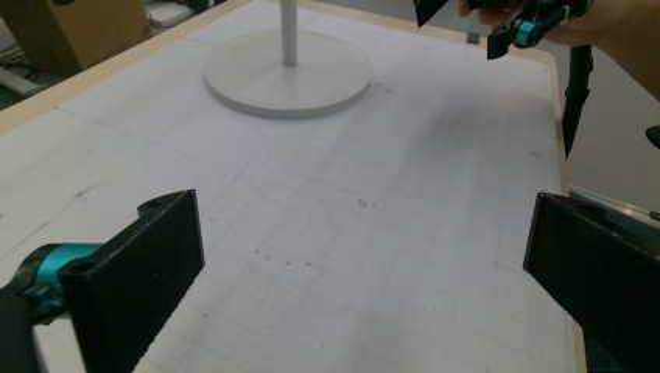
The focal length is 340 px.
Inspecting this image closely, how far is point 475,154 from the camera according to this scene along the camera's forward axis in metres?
0.348

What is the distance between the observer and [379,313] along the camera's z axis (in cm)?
22.4

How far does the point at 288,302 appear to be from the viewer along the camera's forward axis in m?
0.225

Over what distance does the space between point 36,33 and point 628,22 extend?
1.944 m

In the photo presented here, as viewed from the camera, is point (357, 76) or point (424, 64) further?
point (424, 64)

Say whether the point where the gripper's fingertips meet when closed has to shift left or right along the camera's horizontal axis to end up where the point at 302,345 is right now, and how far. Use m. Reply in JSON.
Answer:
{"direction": "left", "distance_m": 0.026}

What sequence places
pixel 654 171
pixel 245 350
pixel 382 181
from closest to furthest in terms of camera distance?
pixel 245 350 → pixel 382 181 → pixel 654 171

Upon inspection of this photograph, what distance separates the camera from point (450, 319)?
224mm

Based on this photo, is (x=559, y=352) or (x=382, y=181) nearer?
(x=559, y=352)

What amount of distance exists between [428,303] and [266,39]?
0.401m

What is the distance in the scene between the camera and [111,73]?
41.1 cm

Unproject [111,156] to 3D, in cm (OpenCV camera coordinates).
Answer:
(-20.3, -2.8, 31.2)

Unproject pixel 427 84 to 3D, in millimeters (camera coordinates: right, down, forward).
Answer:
(128, -135, 444)

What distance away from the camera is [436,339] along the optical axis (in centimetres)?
21.4

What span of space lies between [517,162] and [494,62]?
23.8 centimetres

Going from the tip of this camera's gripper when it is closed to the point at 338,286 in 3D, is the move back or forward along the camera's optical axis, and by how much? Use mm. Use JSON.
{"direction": "forward", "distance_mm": 122}

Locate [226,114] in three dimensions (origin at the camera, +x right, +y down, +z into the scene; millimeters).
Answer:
(-113, -79, 368)

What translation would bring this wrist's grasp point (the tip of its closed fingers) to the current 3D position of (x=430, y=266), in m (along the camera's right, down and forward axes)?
(0.065, 0.052, 0.138)

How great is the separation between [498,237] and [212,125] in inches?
11.53

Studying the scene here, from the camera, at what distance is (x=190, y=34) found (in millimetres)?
501

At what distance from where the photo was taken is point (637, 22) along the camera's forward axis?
1.042 ft

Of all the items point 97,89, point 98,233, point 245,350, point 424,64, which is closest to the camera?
point 245,350

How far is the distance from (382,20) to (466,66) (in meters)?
0.185

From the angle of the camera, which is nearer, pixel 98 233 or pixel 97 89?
pixel 98 233

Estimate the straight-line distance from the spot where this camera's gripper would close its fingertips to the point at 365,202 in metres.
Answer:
0.180

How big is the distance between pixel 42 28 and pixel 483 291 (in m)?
1.882

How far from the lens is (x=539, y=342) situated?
0.711ft
